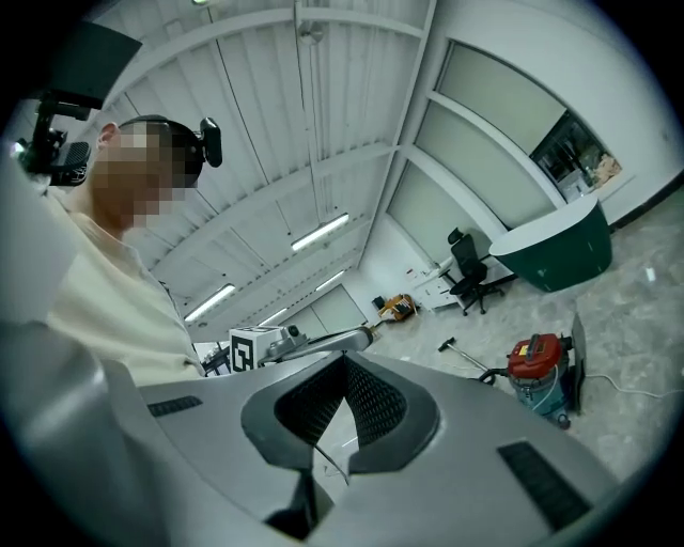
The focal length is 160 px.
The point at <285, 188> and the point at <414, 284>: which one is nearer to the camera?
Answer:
The point at <285, 188>
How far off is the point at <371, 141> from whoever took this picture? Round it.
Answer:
2.0 m
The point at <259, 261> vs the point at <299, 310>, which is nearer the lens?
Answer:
The point at <259, 261>
